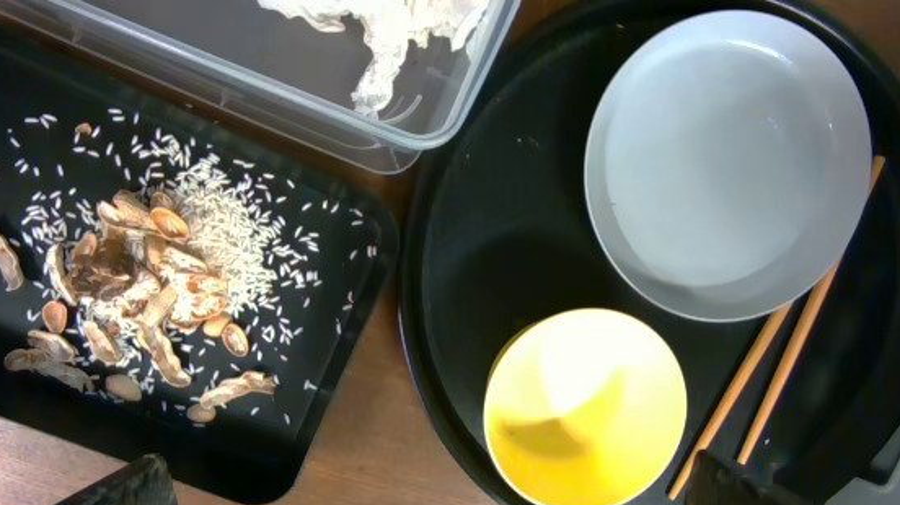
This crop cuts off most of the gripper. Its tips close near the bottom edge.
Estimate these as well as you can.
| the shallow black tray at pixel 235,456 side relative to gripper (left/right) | Left. |
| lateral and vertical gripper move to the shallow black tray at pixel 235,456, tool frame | Left: 4.8 inches, down: 6.3 inches. |
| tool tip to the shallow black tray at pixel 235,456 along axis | 6.9 inches. |
